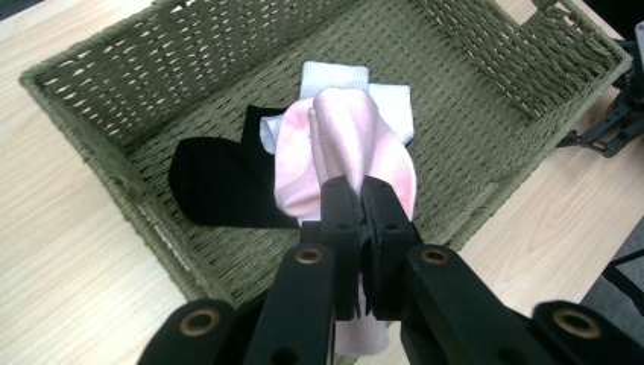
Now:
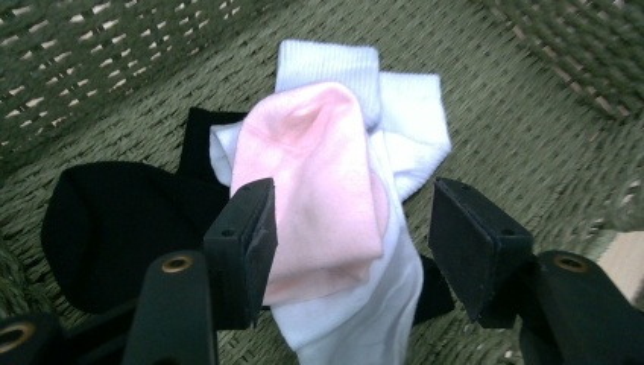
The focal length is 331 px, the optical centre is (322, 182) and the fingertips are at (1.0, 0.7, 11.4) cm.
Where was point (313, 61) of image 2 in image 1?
[325, 76]
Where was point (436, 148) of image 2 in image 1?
[405, 135]
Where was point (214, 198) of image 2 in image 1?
[264, 160]
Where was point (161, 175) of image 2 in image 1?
[234, 146]
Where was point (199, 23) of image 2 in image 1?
[253, 50]
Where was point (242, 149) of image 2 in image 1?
[282, 132]
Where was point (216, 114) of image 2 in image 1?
[263, 109]
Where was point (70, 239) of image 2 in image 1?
[184, 180]
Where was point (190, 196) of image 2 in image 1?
[251, 158]
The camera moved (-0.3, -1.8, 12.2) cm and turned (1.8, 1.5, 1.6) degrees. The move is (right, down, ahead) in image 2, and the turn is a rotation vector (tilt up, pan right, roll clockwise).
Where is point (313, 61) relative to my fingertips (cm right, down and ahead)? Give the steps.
Same point in image 1: (325, 76)
Lens distortion: small
Without the rotation = (325, 76) rotated by (-1.8, -1.5, -1.6) degrees = (314, 87)
Shift in y = 87 − 61 = 26 px
Pixels from centre = 87 − 182 = -95 px
Depth = (focal length × move down − pixels from centre × move ahead) / shift = (331 × (-1.8) − (-95) × 12.2) / 26 = (-595.8 − (-1159)) / 26 = 563.2 / 26 = 21.7 cm
Right of the camera = (x − centre x) × depth / focal length = (313 − 322) × 21.7 / 331 = -0.6 cm
Down from the camera = (y − centre y) × depth / focal length = (61 − 182) × 21.7 / 331 = -7.9 cm
Offset = (right, down, depth) − fingertips = (-0.6, -7.9, 21.7) − (1.0, 0.7, 11.4) = (-1.6, -8.6, 10.3) cm
Between the fingers? no
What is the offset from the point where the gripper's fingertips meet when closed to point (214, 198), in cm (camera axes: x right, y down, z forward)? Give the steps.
Same point in image 1: (264, 160)
Lens distortion: small
Without the rotation = (264, 160) rotated by (-1.8, -1.5, -1.6) degrees = (255, 172)
Shift in x = 255 − 214 = 41 px
Pixels from centre = 255 − 322 = -67 px
Depth = (focal length × move right − pixels from centre × move ahead) / shift = (331 × (-0.3) − (-67) × 12.2) / 41 = (-99.3 − (-817.4)) / 41 = 718.1 / 41 = 17.5 cm
Right of the camera = (x − centre x) × depth / focal length = (214 − 322) × 17.5 / 331 = -5.7 cm
Down from the camera = (y − centre y) × depth / focal length = (198 − 182) × 17.5 / 331 = 0.8 cm
Offset = (right, down, depth) − fingertips = (-5.7, 0.8, 17.5) − (1.0, 0.7, 11.4) = (-6.7, 0.1, 6.1) cm
Between the fingers? no
